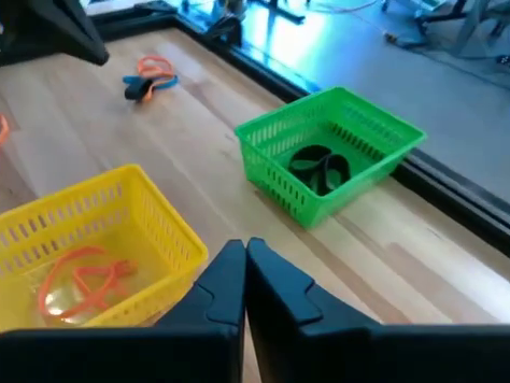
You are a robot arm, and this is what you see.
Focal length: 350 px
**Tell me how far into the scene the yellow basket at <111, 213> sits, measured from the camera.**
Roughly 295 mm.

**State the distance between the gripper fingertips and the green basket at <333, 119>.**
Roughly 333 mm.

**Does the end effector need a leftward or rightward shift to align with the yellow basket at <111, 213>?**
Left.

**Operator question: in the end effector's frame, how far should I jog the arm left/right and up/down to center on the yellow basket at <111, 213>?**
Left 98 mm, then down 64 mm.

